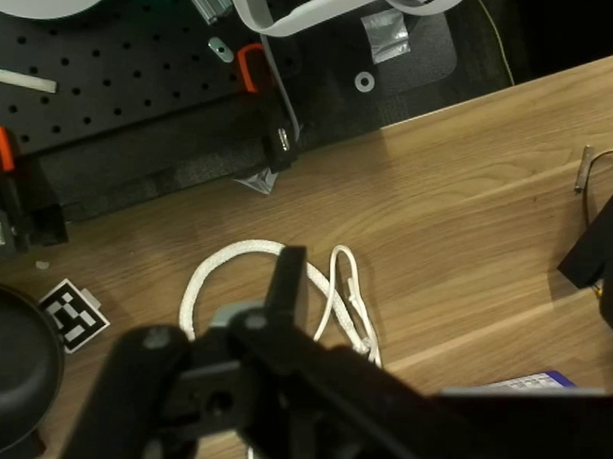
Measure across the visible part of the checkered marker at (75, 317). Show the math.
Actual size ≈ 6.7 cm
Opposite edges: (53, 289), (91, 338)
Size in pixels = sqrt((91 - 53)^2 + (338 - 289)^2) = 62 px
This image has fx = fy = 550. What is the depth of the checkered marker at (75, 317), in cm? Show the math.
Depth = focal length * actual size / size in pixels = 550 * 6.7 / 62 = 59.4 cm
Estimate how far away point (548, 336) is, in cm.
73.9
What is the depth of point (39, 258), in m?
0.60
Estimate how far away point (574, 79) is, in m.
0.73
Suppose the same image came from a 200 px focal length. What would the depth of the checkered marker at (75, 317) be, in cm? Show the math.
Depth = focal length * actual size / size in pixels = 200 * 6.7 / 62 = 21.6 cm
